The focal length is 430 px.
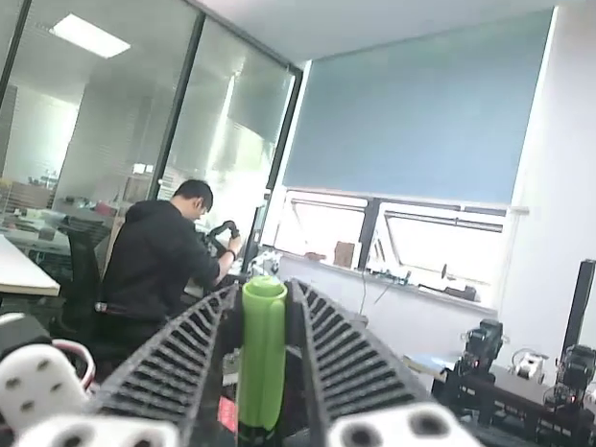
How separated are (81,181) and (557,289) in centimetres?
280.7

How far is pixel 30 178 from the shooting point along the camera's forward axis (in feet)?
8.81

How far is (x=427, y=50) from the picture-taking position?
9.379ft

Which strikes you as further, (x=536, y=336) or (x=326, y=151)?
(x=326, y=151)

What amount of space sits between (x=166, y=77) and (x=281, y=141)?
40.87 inches

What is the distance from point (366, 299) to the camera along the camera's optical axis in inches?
112.30

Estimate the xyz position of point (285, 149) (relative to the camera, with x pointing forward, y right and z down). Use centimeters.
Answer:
(364.2, -10.5, -62.6)

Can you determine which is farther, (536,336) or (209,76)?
(209,76)

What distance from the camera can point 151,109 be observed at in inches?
120.41

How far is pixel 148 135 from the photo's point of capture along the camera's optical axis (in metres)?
3.06

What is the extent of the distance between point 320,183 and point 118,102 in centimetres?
152.1

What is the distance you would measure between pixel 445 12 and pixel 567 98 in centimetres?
90.3

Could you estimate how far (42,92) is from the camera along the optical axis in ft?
8.87

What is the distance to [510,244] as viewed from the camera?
2.26m

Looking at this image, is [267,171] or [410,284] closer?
[410,284]

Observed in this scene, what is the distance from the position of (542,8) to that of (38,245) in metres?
3.19

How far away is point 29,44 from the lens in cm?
264.6

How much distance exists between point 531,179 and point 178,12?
2.58 meters

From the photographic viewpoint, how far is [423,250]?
2674mm

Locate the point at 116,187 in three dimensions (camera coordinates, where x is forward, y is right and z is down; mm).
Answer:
(2958, -1242, -247)

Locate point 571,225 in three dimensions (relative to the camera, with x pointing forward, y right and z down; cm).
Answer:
(209.0, 129.4, 1.1)
